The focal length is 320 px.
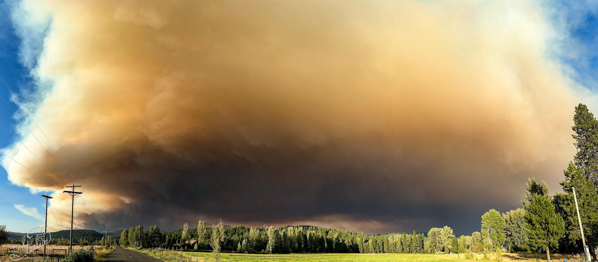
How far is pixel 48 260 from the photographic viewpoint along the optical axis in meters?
45.8

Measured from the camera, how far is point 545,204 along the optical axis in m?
52.8

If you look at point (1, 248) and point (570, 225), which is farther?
point (1, 248)

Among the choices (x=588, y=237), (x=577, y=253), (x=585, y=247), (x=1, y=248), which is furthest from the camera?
(x=1, y=248)

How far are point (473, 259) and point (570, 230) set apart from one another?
2283cm

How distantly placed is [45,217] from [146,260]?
839 inches

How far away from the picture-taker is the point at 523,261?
58.6m

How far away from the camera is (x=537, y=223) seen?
5297 centimetres

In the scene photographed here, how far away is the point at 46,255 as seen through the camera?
6425 cm

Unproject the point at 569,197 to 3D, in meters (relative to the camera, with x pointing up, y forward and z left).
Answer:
(-10.86, 52.84, -44.27)

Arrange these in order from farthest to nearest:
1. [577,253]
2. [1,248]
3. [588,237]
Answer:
[1,248], [577,253], [588,237]

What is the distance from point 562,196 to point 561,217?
16.5 feet

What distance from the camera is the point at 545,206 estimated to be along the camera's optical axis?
173 feet

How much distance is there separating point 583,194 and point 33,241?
89.7m

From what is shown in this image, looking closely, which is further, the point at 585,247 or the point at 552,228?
the point at 552,228

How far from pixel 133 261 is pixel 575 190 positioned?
79071mm

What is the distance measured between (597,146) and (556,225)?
62.1ft

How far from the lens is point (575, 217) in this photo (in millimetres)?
52281

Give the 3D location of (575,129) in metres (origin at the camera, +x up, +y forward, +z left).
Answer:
(0.36, 61.16, -52.28)

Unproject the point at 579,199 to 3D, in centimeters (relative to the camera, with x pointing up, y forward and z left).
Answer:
(-1108, 5256, -4555)

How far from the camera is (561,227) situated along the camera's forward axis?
51.5 m

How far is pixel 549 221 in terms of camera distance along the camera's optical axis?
51812mm

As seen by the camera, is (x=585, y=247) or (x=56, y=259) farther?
(x=56, y=259)
